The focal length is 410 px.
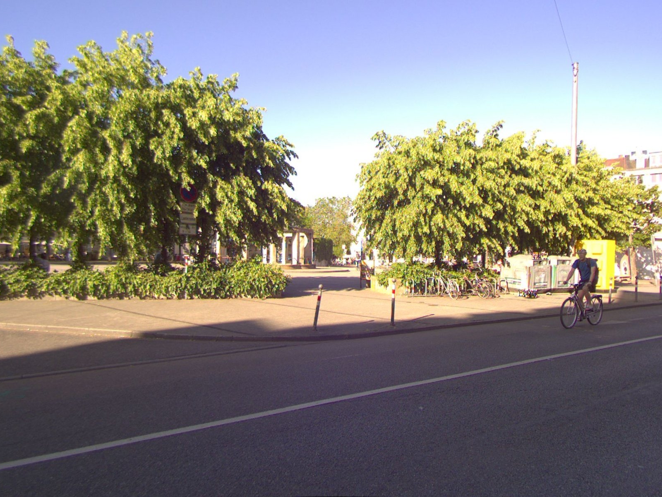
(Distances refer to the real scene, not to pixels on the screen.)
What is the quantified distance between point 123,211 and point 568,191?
58.7ft

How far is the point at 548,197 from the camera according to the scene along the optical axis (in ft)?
59.4

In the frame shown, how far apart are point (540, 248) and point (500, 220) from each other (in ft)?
13.5

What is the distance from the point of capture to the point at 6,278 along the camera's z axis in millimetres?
12259

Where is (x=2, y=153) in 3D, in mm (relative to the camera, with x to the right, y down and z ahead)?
(-9634, -2685, 12114)

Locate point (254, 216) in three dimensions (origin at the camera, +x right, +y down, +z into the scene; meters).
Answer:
(-2.71, -1.10, 14.59)

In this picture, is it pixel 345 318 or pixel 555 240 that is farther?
pixel 555 240

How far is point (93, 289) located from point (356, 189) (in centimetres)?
1108

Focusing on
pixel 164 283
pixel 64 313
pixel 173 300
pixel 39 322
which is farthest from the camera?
pixel 164 283

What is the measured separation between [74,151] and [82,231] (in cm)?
262

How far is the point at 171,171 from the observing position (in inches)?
500

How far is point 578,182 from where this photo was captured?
63.5 ft

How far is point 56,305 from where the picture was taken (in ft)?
35.8

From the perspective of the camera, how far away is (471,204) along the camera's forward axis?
1625cm

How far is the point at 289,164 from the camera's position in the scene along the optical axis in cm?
1503

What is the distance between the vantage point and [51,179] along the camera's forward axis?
11.9 m

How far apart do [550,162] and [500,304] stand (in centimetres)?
858

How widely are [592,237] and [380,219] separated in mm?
11253

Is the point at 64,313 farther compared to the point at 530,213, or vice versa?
the point at 530,213

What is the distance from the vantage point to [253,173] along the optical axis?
46.5 feet

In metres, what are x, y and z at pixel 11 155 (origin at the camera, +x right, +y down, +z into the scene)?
(-9.15, -2.55, 11.83)

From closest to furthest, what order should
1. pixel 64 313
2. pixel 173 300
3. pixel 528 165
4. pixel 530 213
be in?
1. pixel 64 313
2. pixel 173 300
3. pixel 530 213
4. pixel 528 165

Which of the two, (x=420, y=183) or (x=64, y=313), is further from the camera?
(x=420, y=183)
